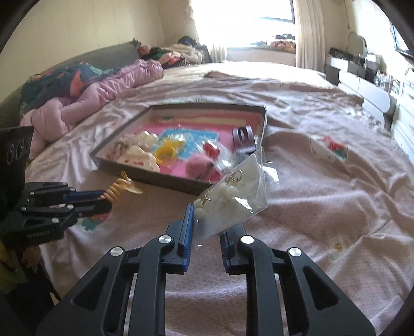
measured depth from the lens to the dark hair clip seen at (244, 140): 23.2 cm.
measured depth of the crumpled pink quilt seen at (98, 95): 70.8 cm.
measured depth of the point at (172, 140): 28.2 cm.
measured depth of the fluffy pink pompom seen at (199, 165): 19.6 cm.
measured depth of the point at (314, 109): 34.4 cm.
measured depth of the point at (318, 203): 13.5 cm.
